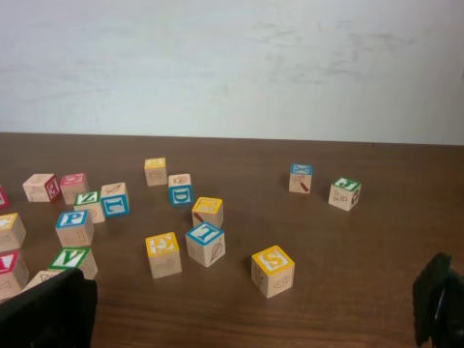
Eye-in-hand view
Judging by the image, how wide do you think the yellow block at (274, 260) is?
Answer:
1.1 inches
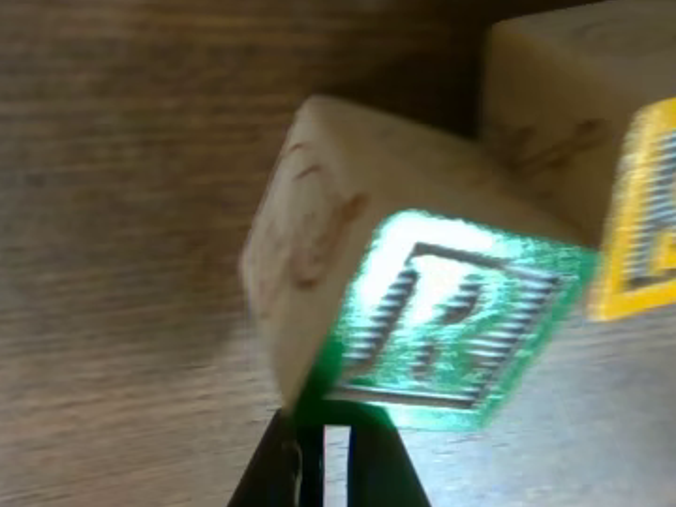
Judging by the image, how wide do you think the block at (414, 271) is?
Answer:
1.6 inches
